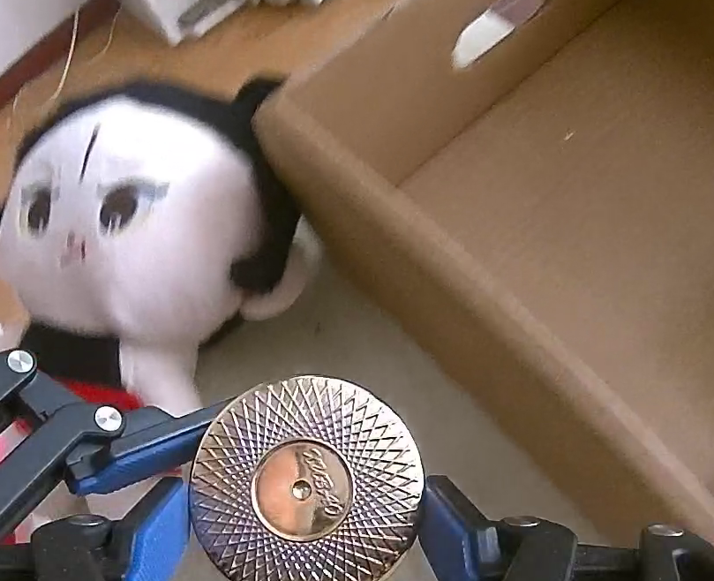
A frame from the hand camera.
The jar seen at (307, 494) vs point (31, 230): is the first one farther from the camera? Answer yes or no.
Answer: No
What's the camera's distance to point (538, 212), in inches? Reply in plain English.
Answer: Point (538, 212) sits 12.9 inches from the camera.
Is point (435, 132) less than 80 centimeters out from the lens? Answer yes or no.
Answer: Yes
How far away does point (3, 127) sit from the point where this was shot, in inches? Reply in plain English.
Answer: In camera coordinates, point (3, 127) has a depth of 46.9 inches.
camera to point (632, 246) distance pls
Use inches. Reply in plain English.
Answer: Point (632, 246) is at a depth of 12.3 inches.
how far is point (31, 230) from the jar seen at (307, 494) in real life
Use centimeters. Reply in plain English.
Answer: Straight-line distance, the jar seen at (307, 494) to point (31, 230): 21.2 centimeters.
